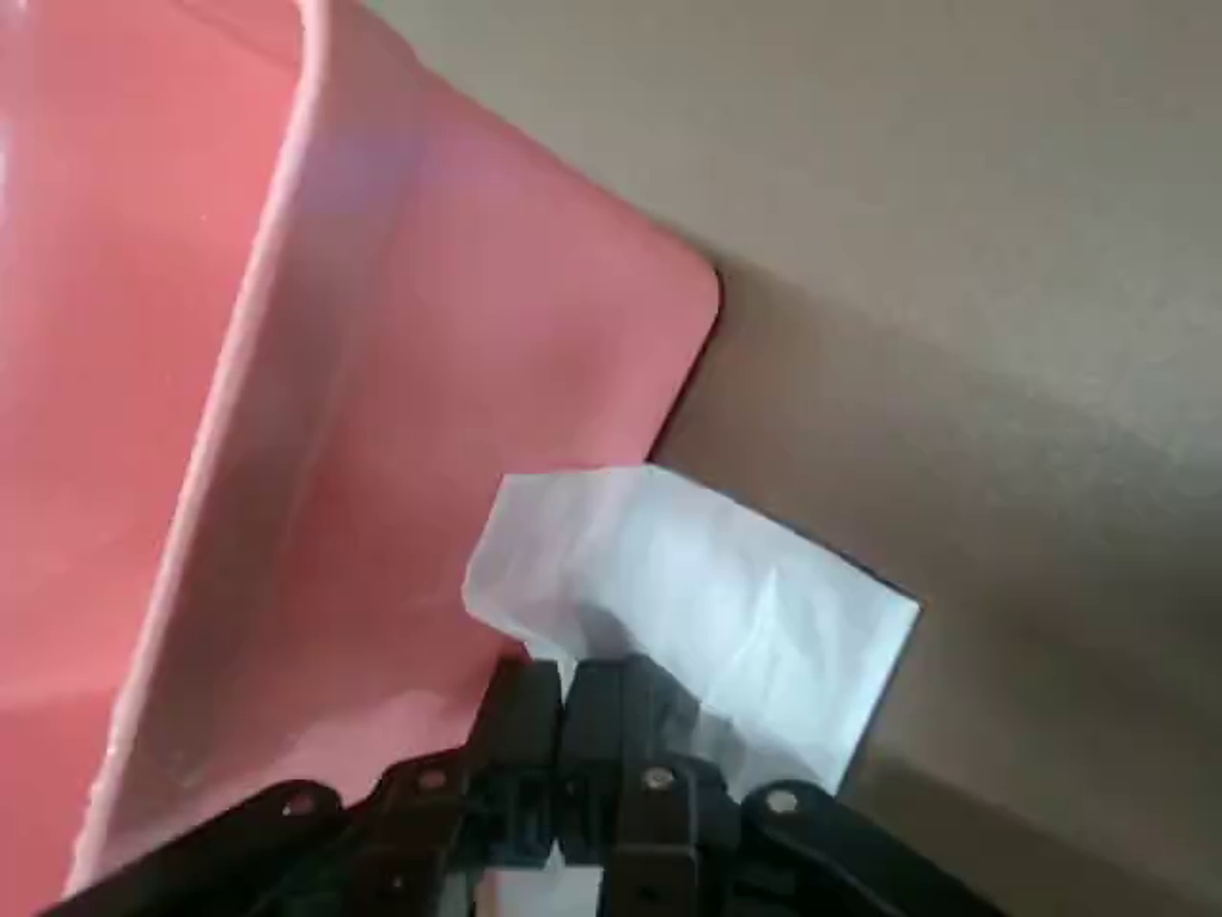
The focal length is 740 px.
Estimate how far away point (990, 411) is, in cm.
13.1
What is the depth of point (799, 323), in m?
0.155
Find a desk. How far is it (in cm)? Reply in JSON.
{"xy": [991, 266], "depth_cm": 13.2}
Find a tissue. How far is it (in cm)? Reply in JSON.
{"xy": [711, 602], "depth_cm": 15.7}
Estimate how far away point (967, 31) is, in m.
0.137
